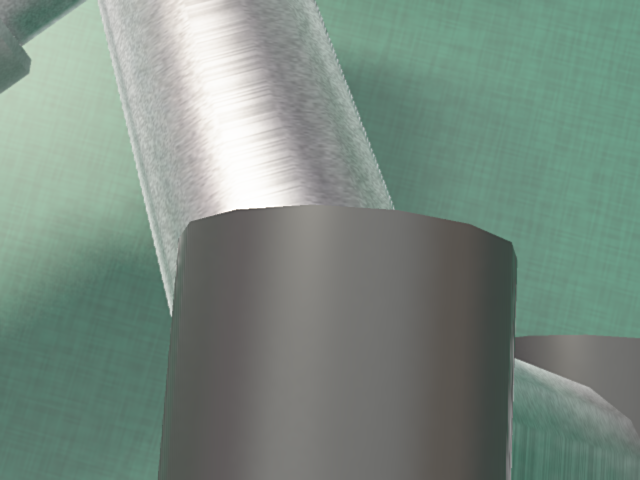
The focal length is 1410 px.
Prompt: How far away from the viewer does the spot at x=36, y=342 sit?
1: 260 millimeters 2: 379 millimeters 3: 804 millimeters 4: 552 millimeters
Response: 4

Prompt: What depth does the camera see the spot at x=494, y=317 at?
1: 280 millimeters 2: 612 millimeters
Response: 1

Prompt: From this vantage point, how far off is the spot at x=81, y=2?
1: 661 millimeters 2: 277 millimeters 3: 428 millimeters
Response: 3

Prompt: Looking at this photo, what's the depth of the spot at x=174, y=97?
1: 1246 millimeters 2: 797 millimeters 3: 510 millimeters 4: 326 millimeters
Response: 4

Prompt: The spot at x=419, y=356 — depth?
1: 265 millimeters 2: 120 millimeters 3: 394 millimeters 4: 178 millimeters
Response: 1

